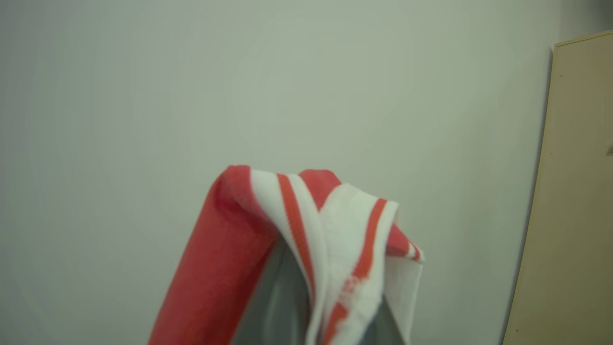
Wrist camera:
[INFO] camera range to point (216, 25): 56.1 cm.
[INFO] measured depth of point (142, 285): 58.7 cm.
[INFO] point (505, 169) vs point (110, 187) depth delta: 32.3 cm.
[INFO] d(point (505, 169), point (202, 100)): 105.5 cm.
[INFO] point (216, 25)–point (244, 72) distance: 12.2 cm.
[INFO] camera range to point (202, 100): 58.8 cm.
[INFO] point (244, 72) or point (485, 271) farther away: Point (485, 271).
